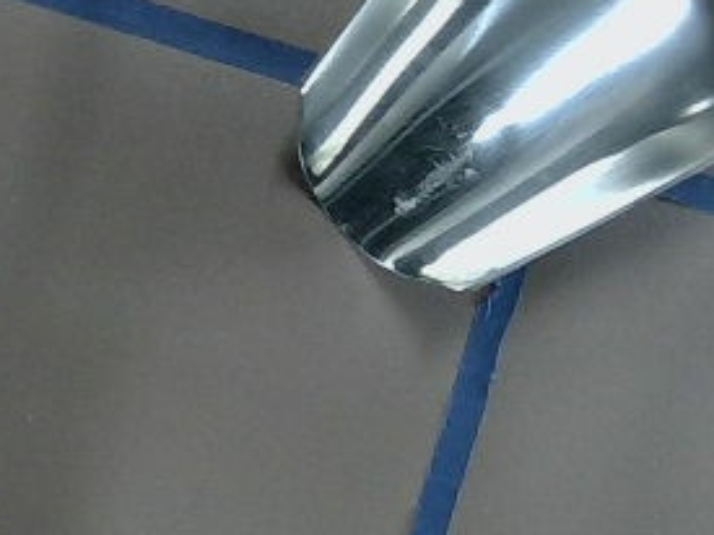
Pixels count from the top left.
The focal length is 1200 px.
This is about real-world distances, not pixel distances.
Judging from the image, how far is pixel 691,468 from pixel 502,196? Just about 9.7 centimeters.
Given 22 centimeters, is pixel 390,16 nearer the camera than that? no
Could you tell me how far apart pixel 710,354 and pixel 48,79 really are? I'd say 19.8 centimeters.
What depth would a depth sensor at the camera report for pixel 48,79? Approximately 32.0 centimeters.
How far is pixel 390,16 located from pixel 502,6? About 2.9 centimeters.
Range to pixel 658,157? Its depth is about 31.5 centimeters.
